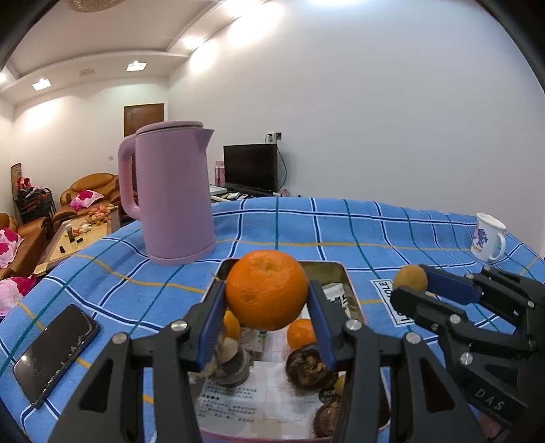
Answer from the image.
After applying np.flipud to the image, which would appear higher, the pink kettle or the orange at (265, 285)? Format: JSON
Answer:
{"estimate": "the orange"}
Which is safer from a crop that removes the bottom part of the photo, the orange at (265, 285) or the pink kettle? Format: JSON
Answer:
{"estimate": "the pink kettle"}
If a robot wrongly reported which side of the pink kettle the orange at (265, 285) is on, what did it report, right or left? Format: JSON
Answer:
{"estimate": "left"}
Which side, left or right, should the arm veer to avoid clipping the pink kettle? Format: JSON
Answer:
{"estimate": "right"}
If someone subtracted the length of the television from the length of the orange at (265, 285) and got a negative number, did they make an error? Format: JSON
Answer:
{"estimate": "no"}
